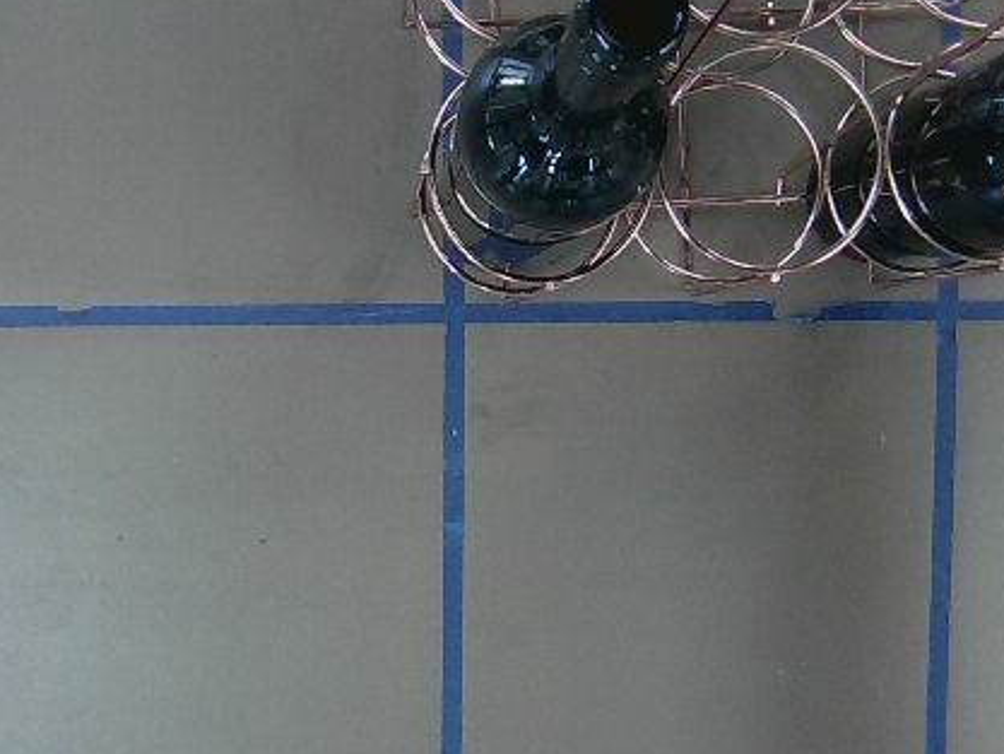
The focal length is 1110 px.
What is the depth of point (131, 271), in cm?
53.3
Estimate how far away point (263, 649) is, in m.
0.54
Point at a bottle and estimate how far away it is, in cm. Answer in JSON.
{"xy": [562, 107], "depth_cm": 34.2}
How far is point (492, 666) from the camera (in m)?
0.54
